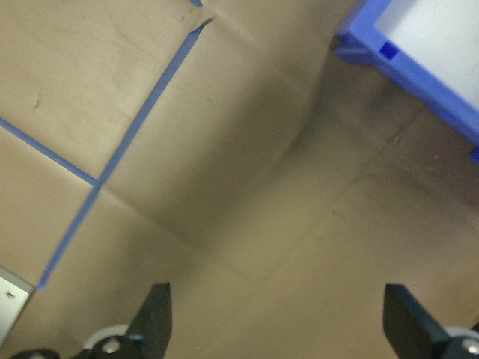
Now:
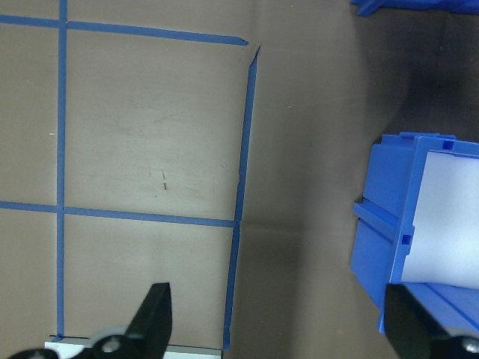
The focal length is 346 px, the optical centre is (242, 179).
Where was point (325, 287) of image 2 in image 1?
[226, 304]
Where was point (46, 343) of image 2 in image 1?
out of view
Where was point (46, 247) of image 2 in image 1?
out of view
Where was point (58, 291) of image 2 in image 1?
out of view
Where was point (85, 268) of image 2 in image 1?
out of view
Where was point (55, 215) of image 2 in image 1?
out of view
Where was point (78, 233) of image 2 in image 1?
out of view
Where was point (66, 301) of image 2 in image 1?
out of view
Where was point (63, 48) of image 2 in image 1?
out of view
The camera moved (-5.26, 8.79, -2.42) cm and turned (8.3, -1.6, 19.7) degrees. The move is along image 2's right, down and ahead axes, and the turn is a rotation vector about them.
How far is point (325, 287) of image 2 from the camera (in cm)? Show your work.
Match in image 1: (226, 304)
Lens distortion: small
Corrected for the turn = (226, 304) rotated by (-8.3, 1.6, -19.7) degrees = (290, 360)
Disparity in y = 360 - 287 = 73 px
Pixels from centre = 360 - 179 = 181 px
Depth = (focal length * move down - pixels from centre * move ahead) / disparity = (346 * 8.79 - 181 * (-2.42)) / 73 = (3041.34 - (-438.02)) / 73 = 3479.36 / 73 = 47.7 cm
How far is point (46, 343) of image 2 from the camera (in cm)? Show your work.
Match in image 1: out of view, so can't triangulate
Estimated depth: about 47.8 cm
